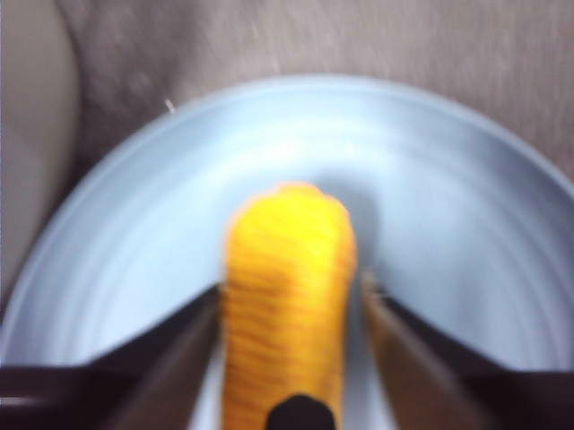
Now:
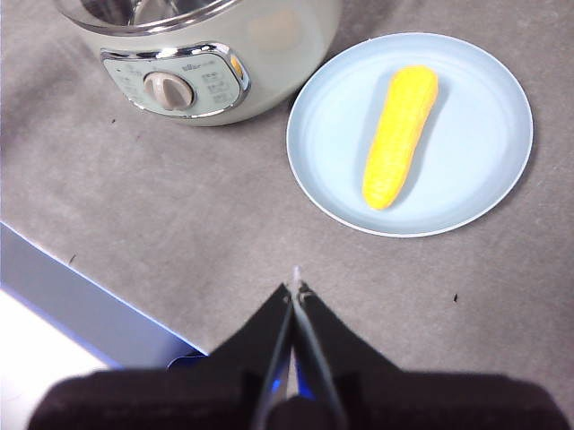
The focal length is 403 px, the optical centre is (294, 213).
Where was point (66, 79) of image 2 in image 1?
out of view
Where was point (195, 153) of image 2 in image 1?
out of view
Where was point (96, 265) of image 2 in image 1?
out of view
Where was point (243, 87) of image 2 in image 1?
out of view
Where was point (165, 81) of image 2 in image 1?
out of view
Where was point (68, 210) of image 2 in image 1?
out of view
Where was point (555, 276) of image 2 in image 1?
out of view
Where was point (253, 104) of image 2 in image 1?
out of view
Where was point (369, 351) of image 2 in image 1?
on the gripper
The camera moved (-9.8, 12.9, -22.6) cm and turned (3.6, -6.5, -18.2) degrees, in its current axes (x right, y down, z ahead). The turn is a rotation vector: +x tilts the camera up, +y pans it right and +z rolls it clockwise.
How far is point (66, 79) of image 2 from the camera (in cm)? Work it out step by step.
Match in image 1: out of view, so can't triangulate
Depth ≈ 50.0 cm
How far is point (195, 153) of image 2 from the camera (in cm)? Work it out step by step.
Match in image 1: out of view, so can't triangulate
Depth ≈ 41.6 cm
